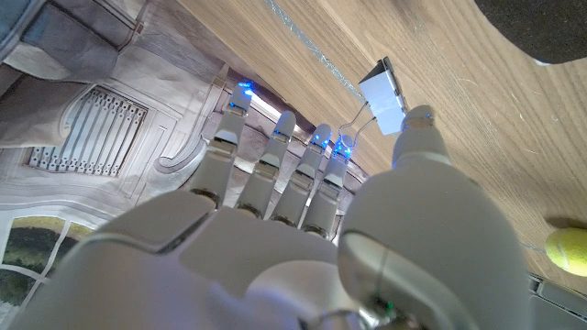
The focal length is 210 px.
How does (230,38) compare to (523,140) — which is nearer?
(523,140)

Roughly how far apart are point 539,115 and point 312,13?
28.0 cm

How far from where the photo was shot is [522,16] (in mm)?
133

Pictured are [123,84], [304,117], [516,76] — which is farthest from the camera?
[304,117]

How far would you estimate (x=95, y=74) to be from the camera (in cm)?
41.3

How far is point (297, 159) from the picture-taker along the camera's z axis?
64.3 cm

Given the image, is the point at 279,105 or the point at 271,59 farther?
the point at 279,105

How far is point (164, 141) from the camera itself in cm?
47.9

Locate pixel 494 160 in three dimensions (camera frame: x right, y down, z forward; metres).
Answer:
(0.296, -0.016, 0.307)

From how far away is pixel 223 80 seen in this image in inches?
19.64

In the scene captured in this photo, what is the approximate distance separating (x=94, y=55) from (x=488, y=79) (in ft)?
2.165

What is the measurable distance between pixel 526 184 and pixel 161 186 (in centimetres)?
71.8

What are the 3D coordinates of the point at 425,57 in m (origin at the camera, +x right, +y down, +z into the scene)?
(0.147, -0.121, 0.235)

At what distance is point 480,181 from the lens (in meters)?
0.372

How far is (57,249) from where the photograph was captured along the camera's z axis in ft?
1.502

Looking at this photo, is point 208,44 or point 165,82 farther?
point 208,44

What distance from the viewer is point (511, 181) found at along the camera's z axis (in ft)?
1.064

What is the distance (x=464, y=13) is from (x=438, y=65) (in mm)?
58

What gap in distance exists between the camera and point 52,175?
407mm

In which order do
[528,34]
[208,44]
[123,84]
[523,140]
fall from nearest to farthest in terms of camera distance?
1. [528,34]
2. [523,140]
3. [123,84]
4. [208,44]

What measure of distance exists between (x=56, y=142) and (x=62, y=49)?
0.604 feet

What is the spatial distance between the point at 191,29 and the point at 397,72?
1.523ft

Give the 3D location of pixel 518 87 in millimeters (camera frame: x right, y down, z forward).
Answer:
(220, -78, 204)
